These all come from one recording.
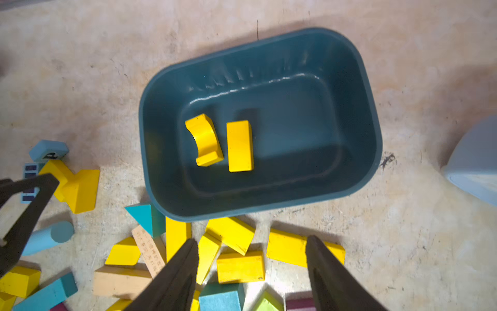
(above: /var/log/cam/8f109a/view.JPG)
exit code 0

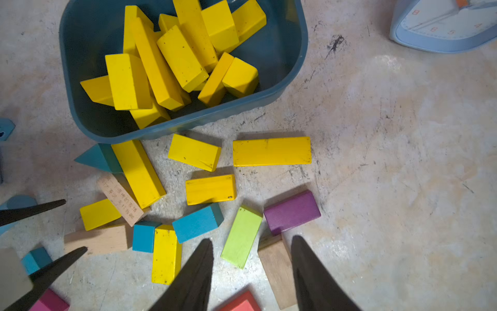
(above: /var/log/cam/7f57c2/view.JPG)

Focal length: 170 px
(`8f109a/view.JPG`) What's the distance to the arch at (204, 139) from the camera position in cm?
23.3 centimetres.

